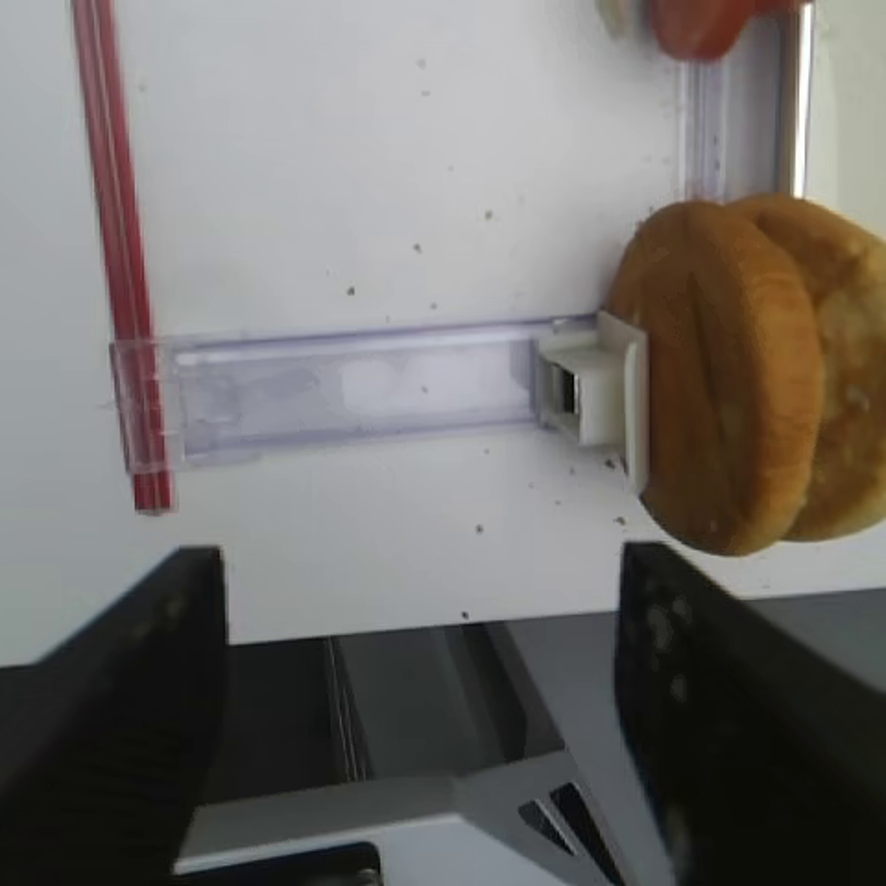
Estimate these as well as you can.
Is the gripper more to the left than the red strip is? No.
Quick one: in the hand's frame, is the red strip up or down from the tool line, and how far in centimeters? 6.0 up
